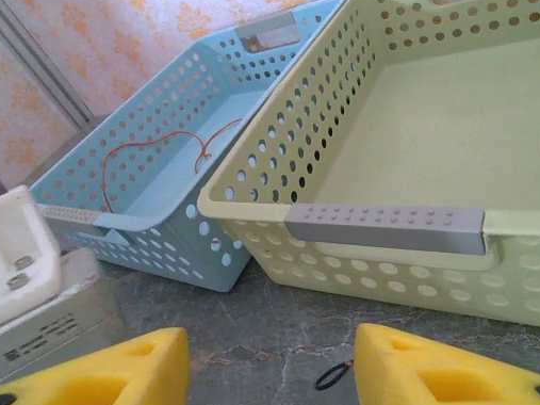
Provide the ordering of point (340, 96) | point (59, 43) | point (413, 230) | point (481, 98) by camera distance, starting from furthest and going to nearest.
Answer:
1. point (59, 43)
2. point (340, 96)
3. point (481, 98)
4. point (413, 230)

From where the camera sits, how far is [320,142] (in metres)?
0.324

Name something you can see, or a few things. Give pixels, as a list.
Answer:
- green basket (403,255)
- red wire (152,142)
- blue basket (167,201)

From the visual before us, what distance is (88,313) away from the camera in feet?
0.412

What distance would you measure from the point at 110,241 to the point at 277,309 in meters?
0.134

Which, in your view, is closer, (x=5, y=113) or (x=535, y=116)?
(x=535, y=116)

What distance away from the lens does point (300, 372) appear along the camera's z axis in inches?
8.76

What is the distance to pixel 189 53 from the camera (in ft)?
1.589

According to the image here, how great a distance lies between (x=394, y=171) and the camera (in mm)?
299

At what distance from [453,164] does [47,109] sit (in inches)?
27.62

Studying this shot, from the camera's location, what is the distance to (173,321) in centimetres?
29.0

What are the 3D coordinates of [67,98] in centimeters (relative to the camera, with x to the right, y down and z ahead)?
(-36.3, -18.6, 73.5)

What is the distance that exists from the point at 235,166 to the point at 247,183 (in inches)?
0.56

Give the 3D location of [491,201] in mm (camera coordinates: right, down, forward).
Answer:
(130, 0, 244)

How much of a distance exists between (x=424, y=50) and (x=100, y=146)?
0.326m

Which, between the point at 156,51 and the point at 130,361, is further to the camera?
the point at 156,51

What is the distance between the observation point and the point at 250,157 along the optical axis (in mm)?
266

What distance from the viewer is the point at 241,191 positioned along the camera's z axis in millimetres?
251
